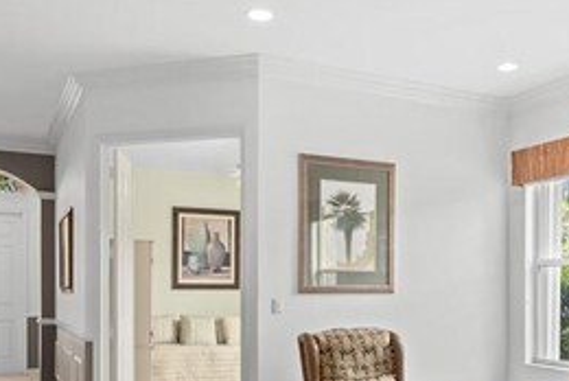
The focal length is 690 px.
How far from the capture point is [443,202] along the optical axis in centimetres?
563

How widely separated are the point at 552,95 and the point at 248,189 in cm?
255

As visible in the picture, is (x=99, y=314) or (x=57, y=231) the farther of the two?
(x=57, y=231)

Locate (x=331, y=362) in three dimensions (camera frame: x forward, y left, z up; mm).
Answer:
(4551, -325, -1174)

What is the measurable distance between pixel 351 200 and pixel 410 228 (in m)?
0.58

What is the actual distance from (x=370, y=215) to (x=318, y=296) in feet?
2.56

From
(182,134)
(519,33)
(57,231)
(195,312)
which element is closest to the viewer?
(519,33)

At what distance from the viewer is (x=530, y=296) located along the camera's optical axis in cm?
557

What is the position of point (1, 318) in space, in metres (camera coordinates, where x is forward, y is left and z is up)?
(10.21, 4.10, -1.90)

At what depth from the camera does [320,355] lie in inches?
179

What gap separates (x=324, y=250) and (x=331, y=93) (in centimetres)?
120

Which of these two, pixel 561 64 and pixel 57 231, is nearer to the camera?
pixel 561 64

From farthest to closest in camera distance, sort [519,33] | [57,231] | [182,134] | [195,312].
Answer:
[195,312]
[57,231]
[182,134]
[519,33]

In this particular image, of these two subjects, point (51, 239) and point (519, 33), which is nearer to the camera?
point (519, 33)

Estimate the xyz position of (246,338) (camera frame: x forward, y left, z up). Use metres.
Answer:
(4.91, 0.27, -1.08)

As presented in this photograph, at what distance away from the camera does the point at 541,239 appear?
5615 mm

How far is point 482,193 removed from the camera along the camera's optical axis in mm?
5784

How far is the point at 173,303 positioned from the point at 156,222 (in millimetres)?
1073

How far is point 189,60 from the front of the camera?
204 inches

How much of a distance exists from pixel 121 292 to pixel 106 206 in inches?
26.6

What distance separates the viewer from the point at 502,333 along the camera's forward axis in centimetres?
568

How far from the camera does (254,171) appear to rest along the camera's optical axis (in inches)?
199

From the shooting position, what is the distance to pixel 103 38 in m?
4.79
